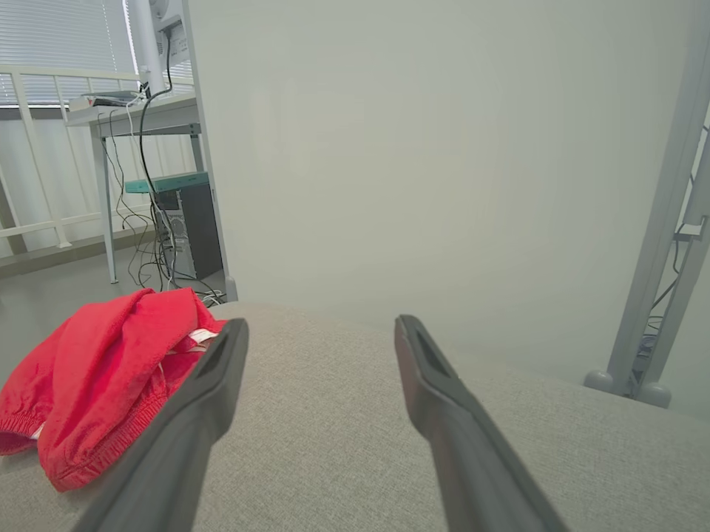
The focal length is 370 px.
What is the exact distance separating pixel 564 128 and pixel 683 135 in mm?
135

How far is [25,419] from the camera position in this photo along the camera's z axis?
0.842 ft

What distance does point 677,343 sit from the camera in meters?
0.533

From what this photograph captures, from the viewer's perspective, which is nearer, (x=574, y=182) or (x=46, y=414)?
(x=46, y=414)

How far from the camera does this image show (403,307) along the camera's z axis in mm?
754

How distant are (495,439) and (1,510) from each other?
1.254 ft

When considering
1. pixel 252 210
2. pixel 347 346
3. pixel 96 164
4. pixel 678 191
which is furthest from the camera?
pixel 96 164

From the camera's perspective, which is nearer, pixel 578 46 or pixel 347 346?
pixel 347 346

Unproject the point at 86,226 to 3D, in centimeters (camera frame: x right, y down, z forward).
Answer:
(-150.7, -22.9, 191.0)

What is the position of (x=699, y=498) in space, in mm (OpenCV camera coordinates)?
(226, 152, 237)

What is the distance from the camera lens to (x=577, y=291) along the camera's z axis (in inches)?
23.08

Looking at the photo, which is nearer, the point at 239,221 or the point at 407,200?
the point at 407,200

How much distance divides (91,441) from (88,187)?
2.161 metres

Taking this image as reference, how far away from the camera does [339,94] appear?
0.725m

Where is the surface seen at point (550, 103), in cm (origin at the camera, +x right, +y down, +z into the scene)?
(27.7, -23.0, 56.2)

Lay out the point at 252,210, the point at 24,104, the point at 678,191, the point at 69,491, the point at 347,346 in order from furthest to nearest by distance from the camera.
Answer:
the point at 24,104 > the point at 252,210 > the point at 678,191 > the point at 347,346 > the point at 69,491

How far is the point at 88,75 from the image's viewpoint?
1730 millimetres

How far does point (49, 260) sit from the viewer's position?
5.763 feet

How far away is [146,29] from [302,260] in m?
0.834

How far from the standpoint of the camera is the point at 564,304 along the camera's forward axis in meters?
0.599

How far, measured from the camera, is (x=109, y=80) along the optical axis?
184.7 centimetres

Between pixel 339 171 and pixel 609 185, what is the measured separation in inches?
17.72

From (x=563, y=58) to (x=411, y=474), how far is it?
57.9 cm
